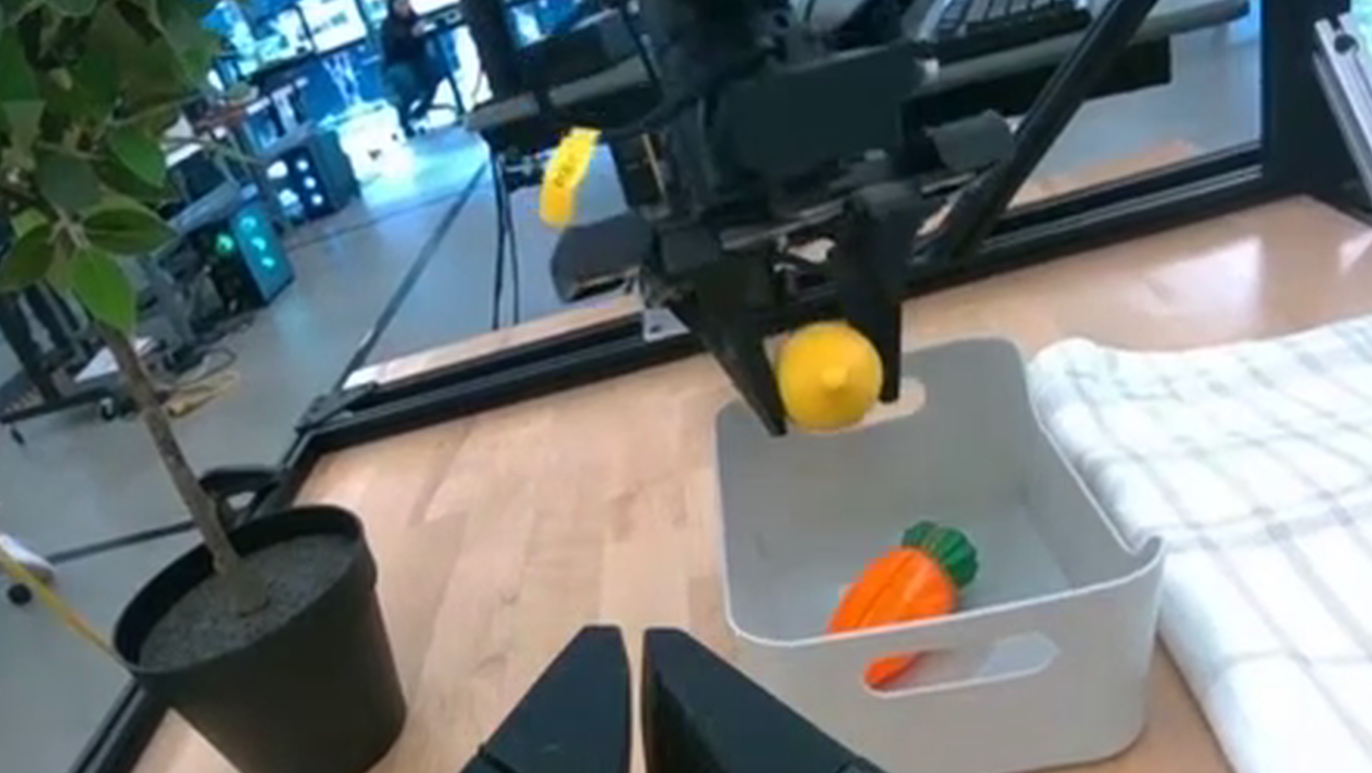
Input: Take the small round yellow fruit at 827,366 as the reference point: in the frame, is the carrot up or down from it?
Output: down
Input: Picture the camera frozen in place: which way must the carrot move to reach the horizontal centre of the image?
Output: left
Input: Does the small round yellow fruit at 827,366 have a width below 7 centimetres? (yes/no)
Output: yes
